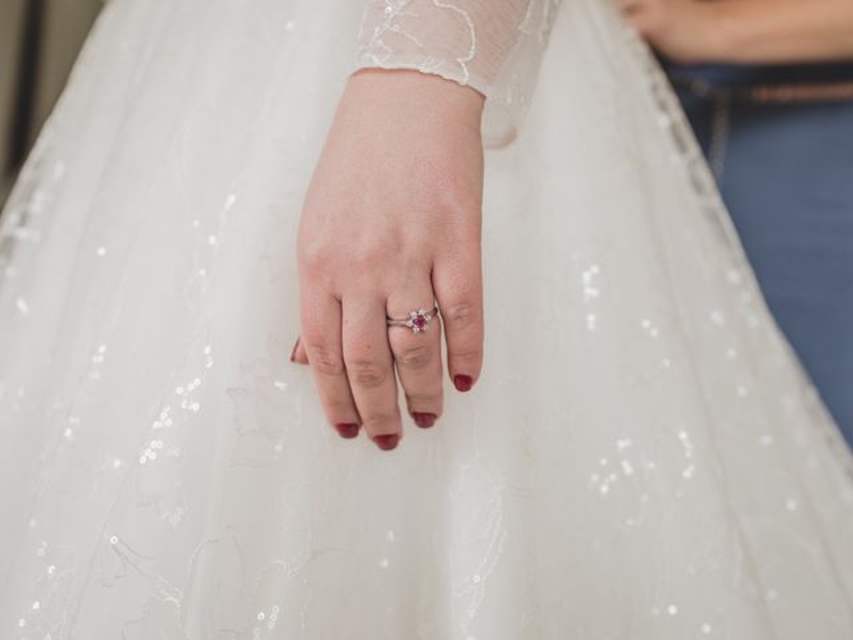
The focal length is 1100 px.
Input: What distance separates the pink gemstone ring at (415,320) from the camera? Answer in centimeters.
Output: 43.0
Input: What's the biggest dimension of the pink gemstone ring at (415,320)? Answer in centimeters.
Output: 2.0
